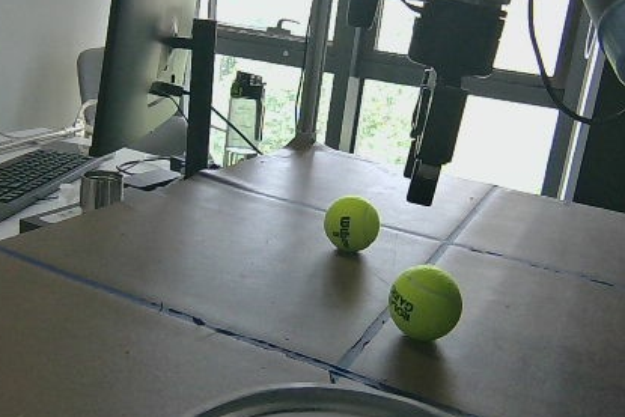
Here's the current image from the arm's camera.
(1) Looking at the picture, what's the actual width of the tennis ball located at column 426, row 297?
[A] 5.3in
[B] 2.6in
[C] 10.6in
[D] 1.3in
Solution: [B]
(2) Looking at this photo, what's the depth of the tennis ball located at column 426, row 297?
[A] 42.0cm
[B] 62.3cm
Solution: [B]
